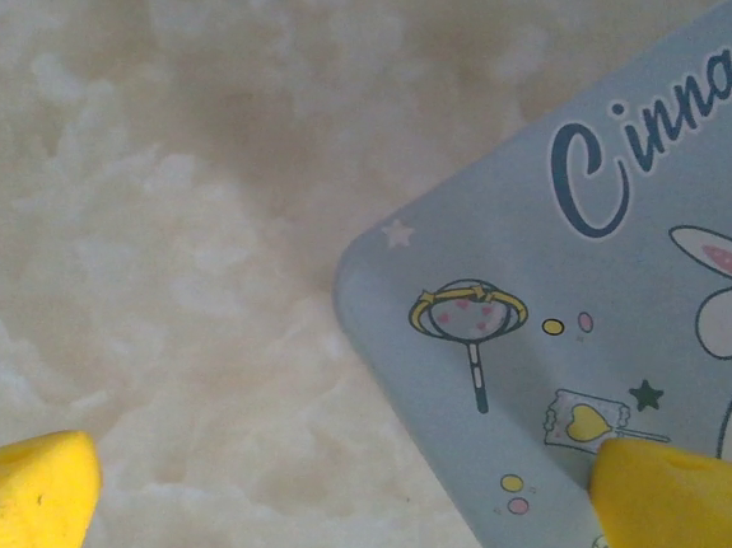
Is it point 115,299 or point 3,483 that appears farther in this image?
point 115,299

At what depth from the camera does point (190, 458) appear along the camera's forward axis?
6.61 inches

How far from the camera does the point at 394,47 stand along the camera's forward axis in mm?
184

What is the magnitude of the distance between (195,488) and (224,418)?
2.6cm

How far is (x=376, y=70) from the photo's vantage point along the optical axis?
0.602 feet

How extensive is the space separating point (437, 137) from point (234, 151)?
73 millimetres

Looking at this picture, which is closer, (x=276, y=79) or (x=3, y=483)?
(x=3, y=483)

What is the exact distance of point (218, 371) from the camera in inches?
6.74

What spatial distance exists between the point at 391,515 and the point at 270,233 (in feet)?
0.342

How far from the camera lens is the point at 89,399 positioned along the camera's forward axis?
0.559ft

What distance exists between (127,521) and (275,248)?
10.7cm

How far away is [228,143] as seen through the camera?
0.593ft

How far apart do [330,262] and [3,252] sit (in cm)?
12.1

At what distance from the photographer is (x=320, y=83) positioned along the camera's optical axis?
0.183 metres

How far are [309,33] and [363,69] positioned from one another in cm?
2.5

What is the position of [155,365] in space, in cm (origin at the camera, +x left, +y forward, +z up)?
(7.4, 17.2, -3.2)

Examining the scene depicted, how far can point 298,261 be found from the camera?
0.576 feet

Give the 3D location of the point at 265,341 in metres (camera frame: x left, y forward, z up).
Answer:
(0.035, 0.172, -0.023)

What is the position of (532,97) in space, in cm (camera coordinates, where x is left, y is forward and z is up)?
(-5.9, 18.2, 6.3)

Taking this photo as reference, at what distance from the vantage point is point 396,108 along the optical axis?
18.2cm
